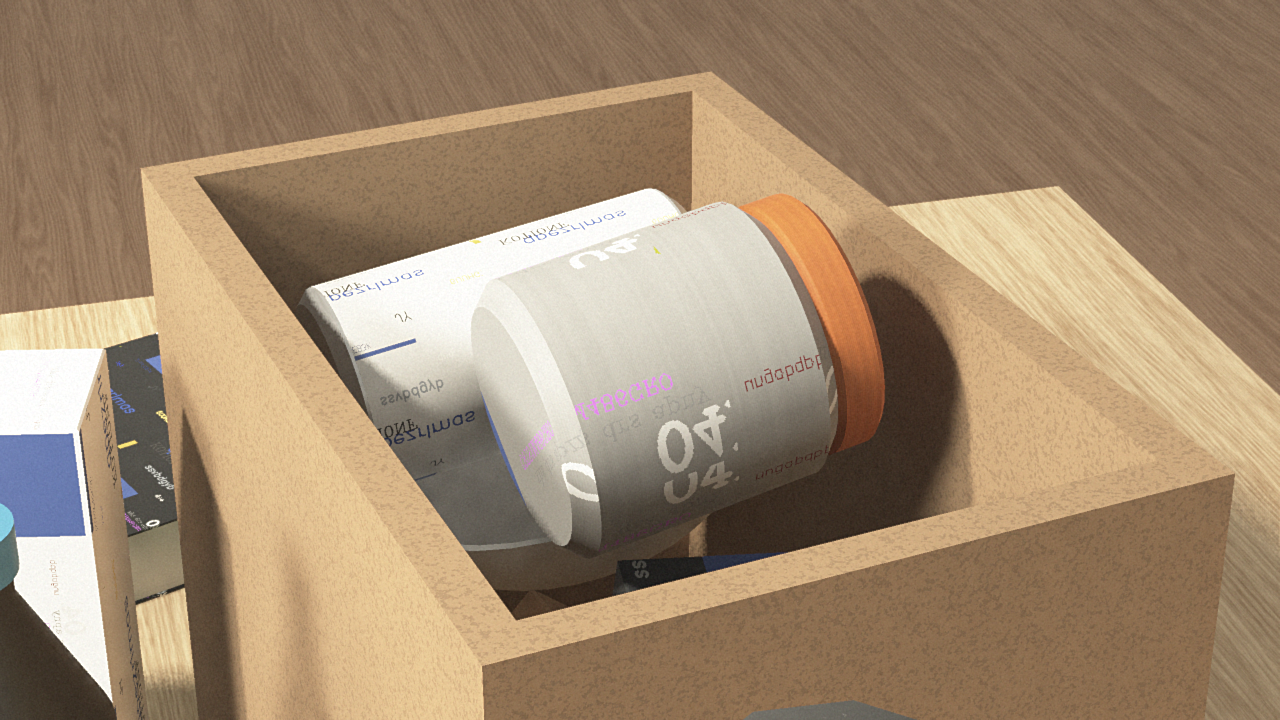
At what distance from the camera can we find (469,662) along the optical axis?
0.555 meters

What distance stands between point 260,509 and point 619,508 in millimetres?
118

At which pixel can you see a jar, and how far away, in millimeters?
(676, 369), 666 millimeters

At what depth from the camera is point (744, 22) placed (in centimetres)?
335.0

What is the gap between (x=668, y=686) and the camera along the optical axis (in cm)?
57.2

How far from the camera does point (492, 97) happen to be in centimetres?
311.5

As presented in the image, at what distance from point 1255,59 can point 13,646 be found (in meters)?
2.805

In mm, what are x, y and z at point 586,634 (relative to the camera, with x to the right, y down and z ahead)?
(-12, 61, 558)

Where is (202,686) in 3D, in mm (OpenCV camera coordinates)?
(-152, 114, 869)

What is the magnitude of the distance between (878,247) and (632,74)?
2464mm

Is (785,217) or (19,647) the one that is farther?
(785,217)

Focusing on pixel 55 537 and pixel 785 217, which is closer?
pixel 785 217

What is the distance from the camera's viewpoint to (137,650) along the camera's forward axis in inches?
32.52

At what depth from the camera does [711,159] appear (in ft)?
2.764

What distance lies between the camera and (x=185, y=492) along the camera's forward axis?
827 millimetres

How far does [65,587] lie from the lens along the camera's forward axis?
2.488 ft

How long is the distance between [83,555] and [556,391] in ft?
0.592

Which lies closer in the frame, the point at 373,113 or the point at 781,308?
the point at 781,308
